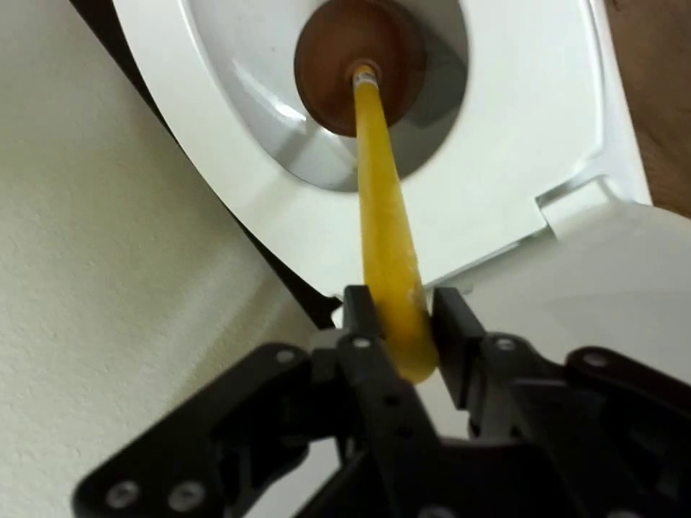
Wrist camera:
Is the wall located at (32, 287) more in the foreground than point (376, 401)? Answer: no
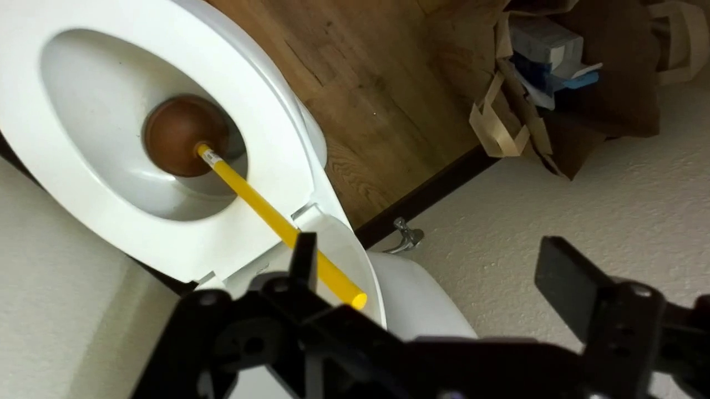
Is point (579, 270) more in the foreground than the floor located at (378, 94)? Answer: yes
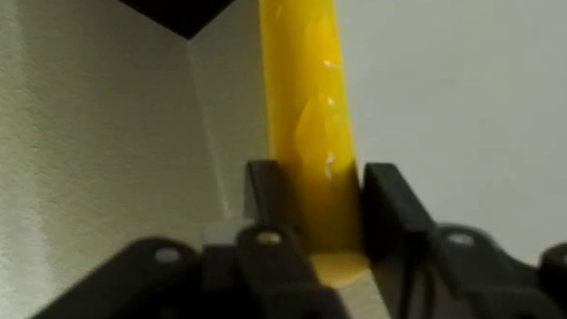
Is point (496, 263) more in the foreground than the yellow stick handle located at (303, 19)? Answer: yes
